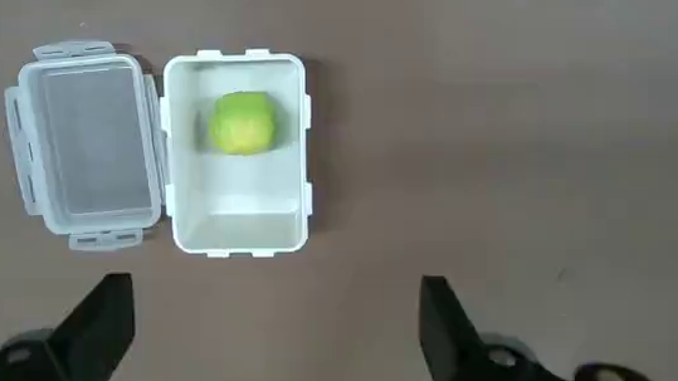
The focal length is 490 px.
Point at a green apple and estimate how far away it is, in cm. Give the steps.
Pixel: (243, 121)
Endpoints: (210, 123), (274, 123)
Size in pixels = 274 - 210 = 64 px
True size ~ 7.4 cm
Distance = focal length * true size / size in pixels = 490 * 7.4 / 64 = 56.7 cm
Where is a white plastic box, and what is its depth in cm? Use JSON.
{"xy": [111, 156], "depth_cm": 63.6}
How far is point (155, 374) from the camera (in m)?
0.680
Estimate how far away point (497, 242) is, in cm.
64.7
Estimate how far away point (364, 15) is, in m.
0.605
